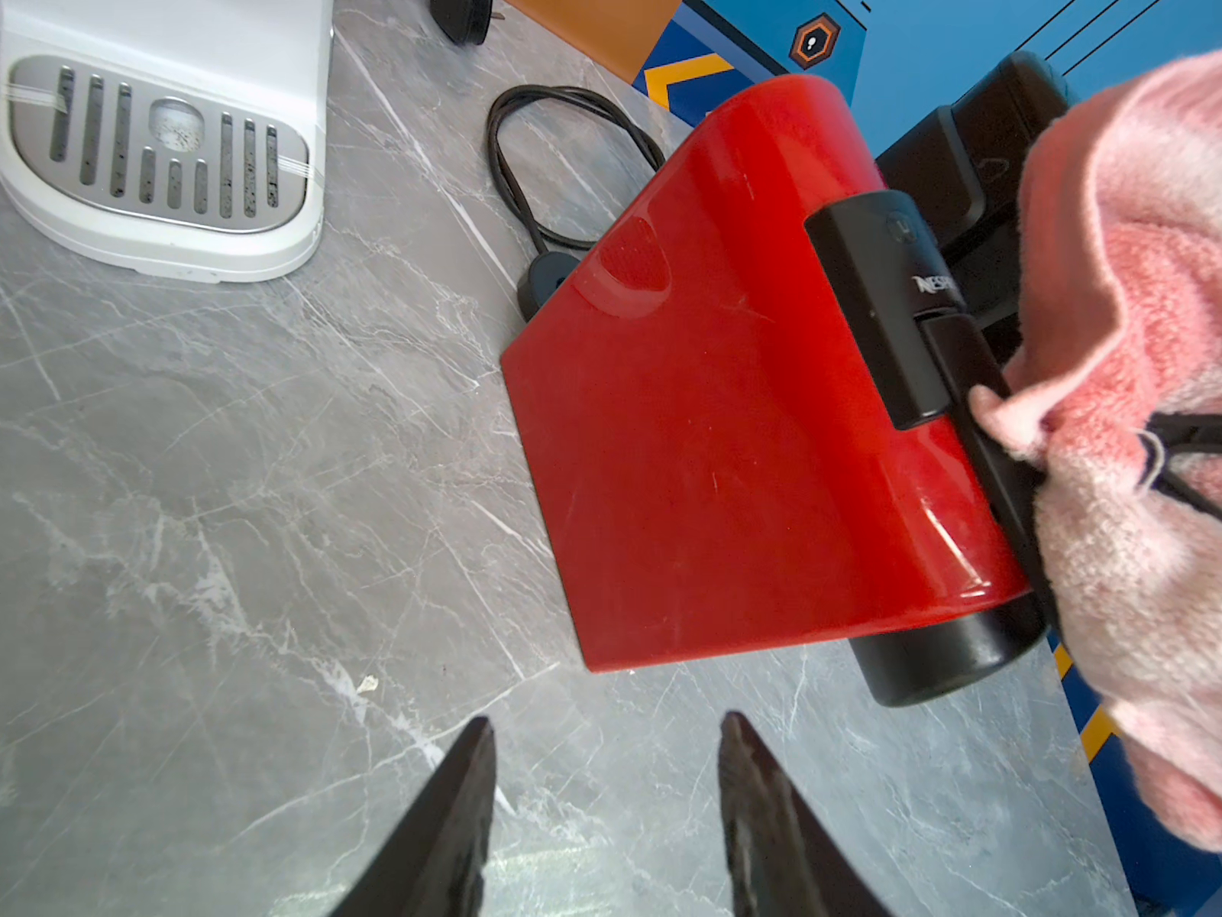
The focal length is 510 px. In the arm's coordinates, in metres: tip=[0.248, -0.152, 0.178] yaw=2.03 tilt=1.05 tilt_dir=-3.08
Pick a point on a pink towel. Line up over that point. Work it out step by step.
Pink towel: at (1189, 196)
Going straight down, the gripper lands at: (397, 732)
Error right in the image ≈ 0.110 m
Error up in the image ≈ 0.111 m
Image right, in the arm's axes = (cos(yaw), sin(yaw)) = (cos(2.03), sin(2.03)) = (-0.443, 0.896)
Image up, in the arm's axes = (-sin(yaw), cos(yaw)) = (-0.896, -0.443)
Move = error right · image right + error up · image up = 0.110 · (-0.443, 0.896) + 0.111 · (-0.896, -0.443) = (-0.148, 0.049) m
Goal = tip + move = (0.248, -0.152) + (-0.148, 0.049) = (0.100, -0.103) m
Length of the move = √((-0.148)² + 0.049²) = 0.156 m
Already lined up (within 0.02 m)? 0.156 ≥ 0.02, so no
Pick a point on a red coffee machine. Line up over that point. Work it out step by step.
Red coffee machine: at (777, 488)
Going straight down, the gripper lands at: (397, 732)
Error right in the image ≈ 0.081 m
Error up in the image ≈ 0.071 m
Image right, in the arm's axes = (cos(yaw), sin(yaw)) = (cos(2.03), sin(2.03)) = (-0.443, 0.896)
Image up, in the arm's axes = (-sin(yaw), cos(yaw)) = (-0.896, -0.443)
Move = error right · image right + error up · image up = 0.081 · (-0.443, 0.896) + 0.071 · (-0.896, -0.443) = (-0.099, 0.041) m
Goal = tip + move = (0.248, -0.152) + (-0.099, 0.041) = (0.149, -0.111) m
Length of the move = √((-0.099)² + 0.041²) = 0.107 m
Already lined up (within 0.02 m)? 0.107 ≥ 0.02, so no
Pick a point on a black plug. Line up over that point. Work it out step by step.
Black plug: at (553, 265)
Going straight down, the gripper lands at: (397, 732)
Error right in the image ≈ 0.050 m
Error up in the image ≈ 0.254 m
Image right, in the arm's axes = (cos(yaw), sin(yaw)) = (cos(2.03), sin(2.03)) = (-0.443, 0.896)
Image up, in the arm's axes = (-sin(yaw), cos(yaw)) = (-0.896, -0.443)
Move = error right · image right + error up · image up = 0.050 · (-0.443, 0.896) + 0.254 · (-0.896, -0.443) = (-0.250, -0.068) m
Goal = tip + move = (0.248, -0.152) + (-0.250, -0.068) = (-0.002, -0.220) m
Length of the move = √((-0.250)² + (-0.068)²) = 0.259 m
Already lined up (within 0.02 m)? 0.259 ≥ 0.02, so no
